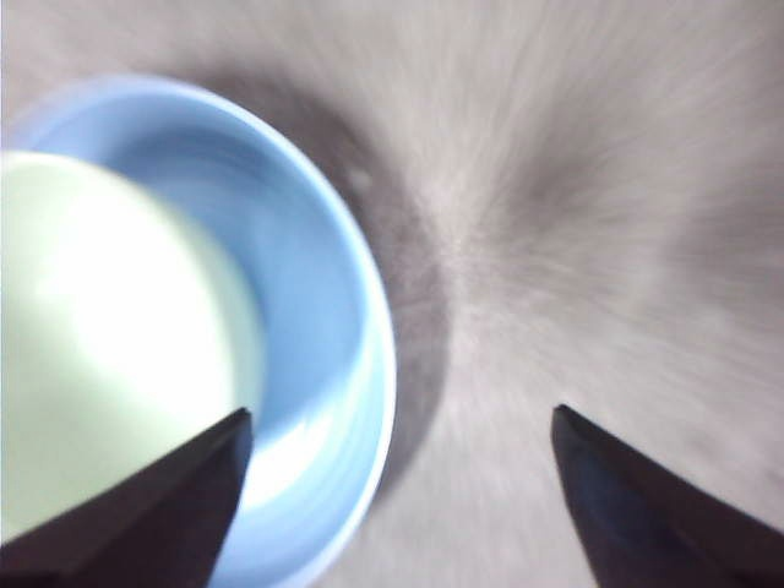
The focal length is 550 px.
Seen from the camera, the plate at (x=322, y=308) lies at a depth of 192 mm.
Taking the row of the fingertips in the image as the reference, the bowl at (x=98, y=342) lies above it.
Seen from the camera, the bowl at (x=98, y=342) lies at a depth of 206 mm.
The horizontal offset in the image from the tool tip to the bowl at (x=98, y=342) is 113 mm left.
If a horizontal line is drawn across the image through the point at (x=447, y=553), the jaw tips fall above it.
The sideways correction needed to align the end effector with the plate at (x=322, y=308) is 28 mm left.
